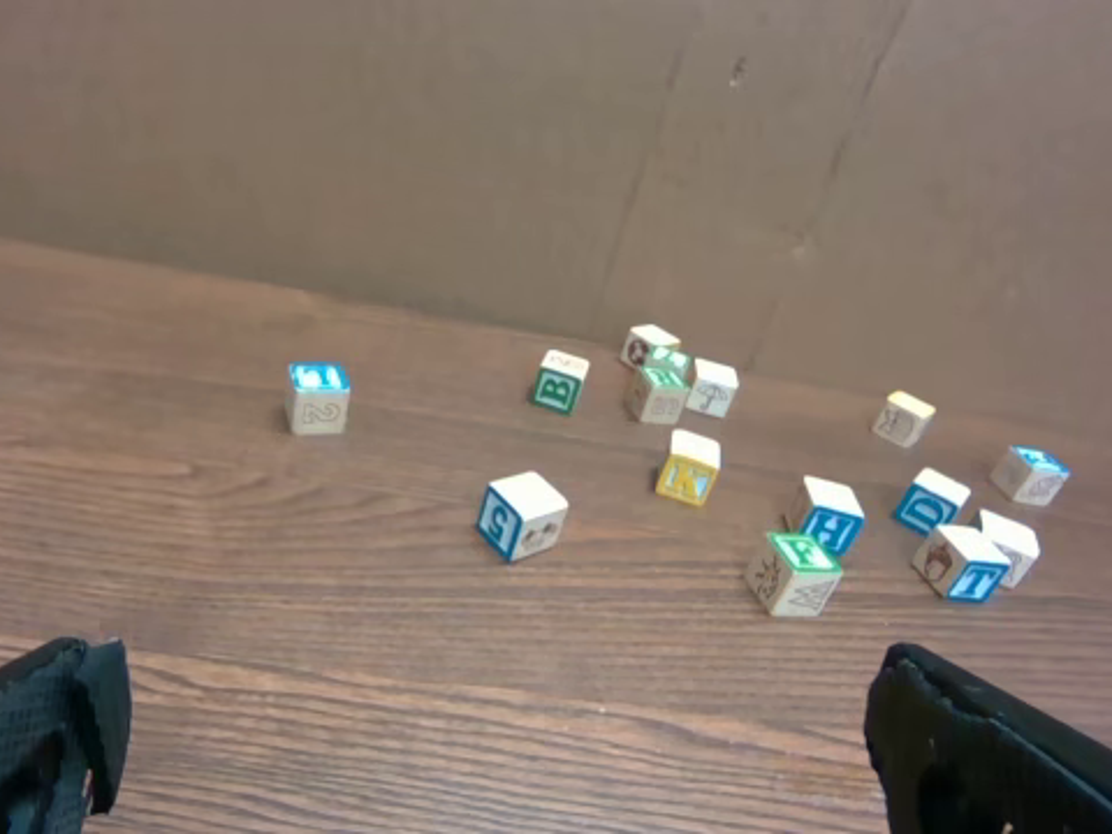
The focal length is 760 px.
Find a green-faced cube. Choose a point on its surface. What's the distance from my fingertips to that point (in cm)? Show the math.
Where the fingertips would meet: pixel (464, 684), depth ≈ 9.5 cm
Green-faced cube: pixel (791, 575), depth ≈ 37.2 cm
Forward = object depth − fingertip depth = 37.2 − 9.5 = 27.7 cm
Right of the fingertips ≈ 15.9 cm
Down from the fingertips ≈ 4.4 cm
Total distance = √(forward² + right² + down²) = √(27.7² + 15.9² + 4.4²) = 32.2 cm
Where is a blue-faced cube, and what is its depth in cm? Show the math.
Position in the image: (524, 508)
Edges: (490, 484), (551, 545)
Apparent size = √((551 − 490)² + (545 − 484)²) = 86 px
Actual size ≈ 4.5 cm
Depth = focal length × actual size / apparent size = 760 × 4.5 / 86 = 39.8 cm
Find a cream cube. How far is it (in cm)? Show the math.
Position in the image: (1013, 536)
Edges: (1000, 515), (1025, 575)
Apparent size = √((1025 − 1000)² + (575 − 515)²) = 65 px
Actual size ≈ 3.6 cm
Depth = focal length × actual size / apparent size = 760 × 3.6 / 65 = 42.1 cm
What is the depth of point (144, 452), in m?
0.392
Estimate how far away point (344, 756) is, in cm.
26.8
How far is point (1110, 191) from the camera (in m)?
0.589
